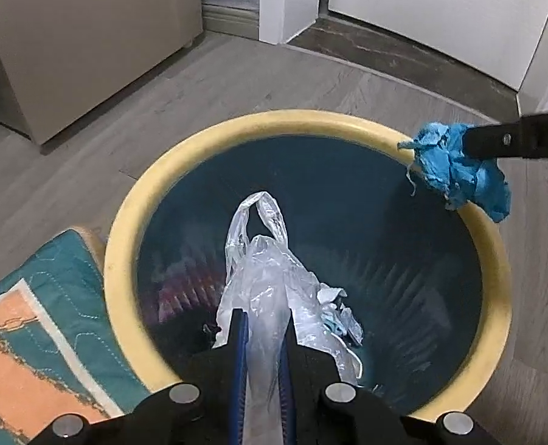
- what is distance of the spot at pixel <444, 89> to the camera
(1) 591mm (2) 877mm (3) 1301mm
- 2
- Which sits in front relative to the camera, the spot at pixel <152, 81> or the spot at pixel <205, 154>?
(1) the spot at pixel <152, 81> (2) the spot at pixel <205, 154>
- 2
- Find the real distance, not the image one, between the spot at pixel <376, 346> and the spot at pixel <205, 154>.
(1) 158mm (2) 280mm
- 2
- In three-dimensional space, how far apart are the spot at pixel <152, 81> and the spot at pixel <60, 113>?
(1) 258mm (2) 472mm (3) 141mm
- 1
